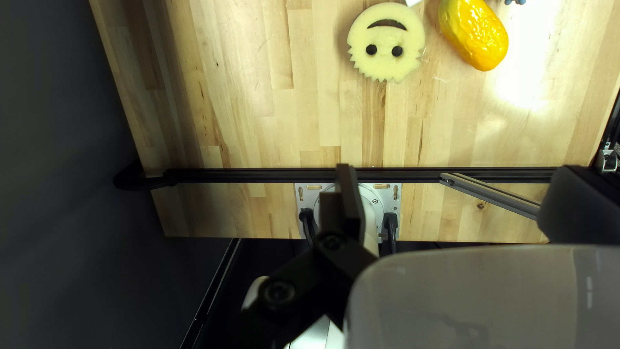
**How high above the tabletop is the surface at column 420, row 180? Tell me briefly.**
Its height is 1.8 centimetres.

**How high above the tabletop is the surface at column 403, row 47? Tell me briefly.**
It's 3.5 centimetres up.

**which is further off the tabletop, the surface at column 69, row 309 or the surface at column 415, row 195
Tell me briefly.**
It's the surface at column 69, row 309.

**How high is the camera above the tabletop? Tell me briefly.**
It's 53.3 centimetres up.

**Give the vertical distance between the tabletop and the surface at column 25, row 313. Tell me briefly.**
It's 26.3 centimetres up.

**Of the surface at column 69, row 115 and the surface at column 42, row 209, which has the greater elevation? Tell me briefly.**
It's the surface at column 42, row 209.

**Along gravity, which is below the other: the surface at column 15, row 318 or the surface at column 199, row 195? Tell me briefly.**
It's the surface at column 199, row 195.

